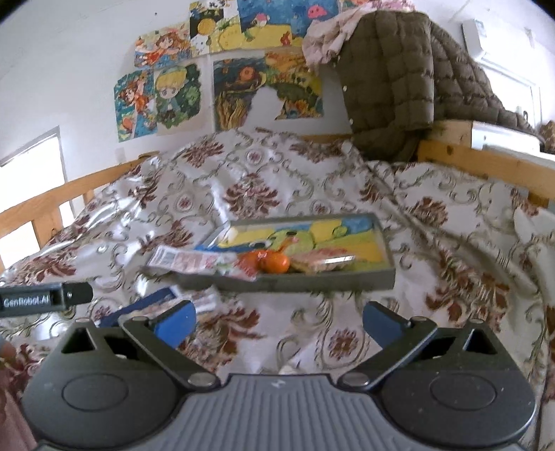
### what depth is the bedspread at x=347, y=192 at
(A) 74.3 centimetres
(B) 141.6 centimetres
(A) 74.3 centimetres

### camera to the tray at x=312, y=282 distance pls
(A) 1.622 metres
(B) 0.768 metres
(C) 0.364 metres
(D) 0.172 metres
(C) 0.364 metres

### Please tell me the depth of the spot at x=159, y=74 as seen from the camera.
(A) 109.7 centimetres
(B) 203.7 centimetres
(A) 109.7 centimetres

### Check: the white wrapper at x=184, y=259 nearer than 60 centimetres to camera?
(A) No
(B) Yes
(B) Yes

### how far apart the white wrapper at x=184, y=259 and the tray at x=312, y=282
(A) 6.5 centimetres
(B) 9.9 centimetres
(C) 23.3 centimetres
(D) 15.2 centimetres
(C) 23.3 centimetres

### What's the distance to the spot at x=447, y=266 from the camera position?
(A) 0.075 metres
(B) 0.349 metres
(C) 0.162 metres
(B) 0.349 metres

